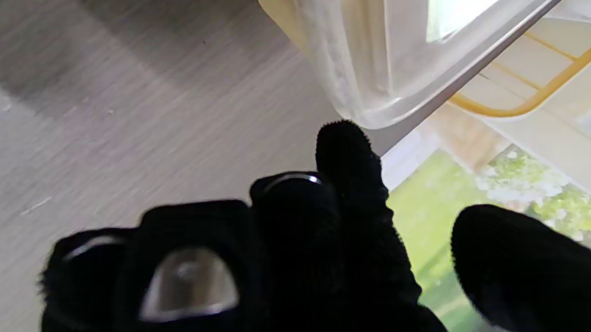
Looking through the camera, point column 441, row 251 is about 0.370 m away.
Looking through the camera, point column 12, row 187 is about 0.142 m away.
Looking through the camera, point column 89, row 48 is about 0.125 m away.
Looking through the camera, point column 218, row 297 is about 0.053 m away.
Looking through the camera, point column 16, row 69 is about 0.115 m away.
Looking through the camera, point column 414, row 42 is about 0.138 m away.
